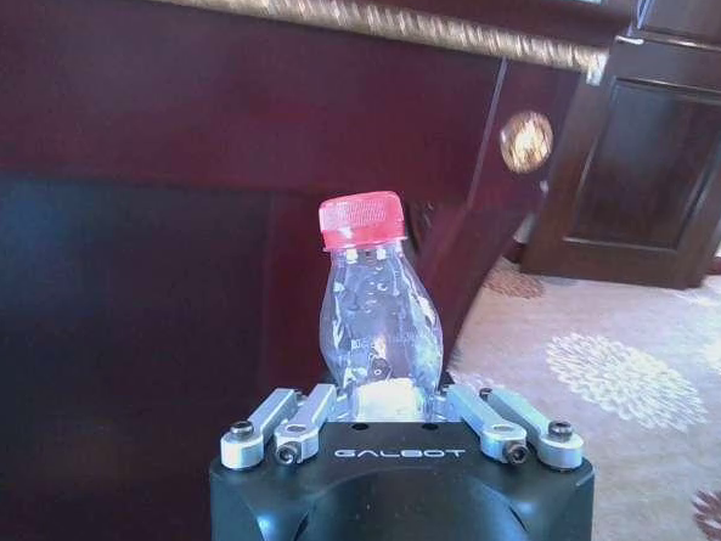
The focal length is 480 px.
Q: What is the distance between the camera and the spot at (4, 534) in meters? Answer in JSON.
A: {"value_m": 0.65}
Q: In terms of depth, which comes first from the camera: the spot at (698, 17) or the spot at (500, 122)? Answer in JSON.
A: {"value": "spot at (500, 122)"}
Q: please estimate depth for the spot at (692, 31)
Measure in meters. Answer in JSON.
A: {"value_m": 1.66}
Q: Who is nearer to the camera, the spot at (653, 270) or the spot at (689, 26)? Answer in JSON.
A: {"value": "spot at (689, 26)"}
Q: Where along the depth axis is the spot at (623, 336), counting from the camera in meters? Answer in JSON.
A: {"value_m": 1.63}
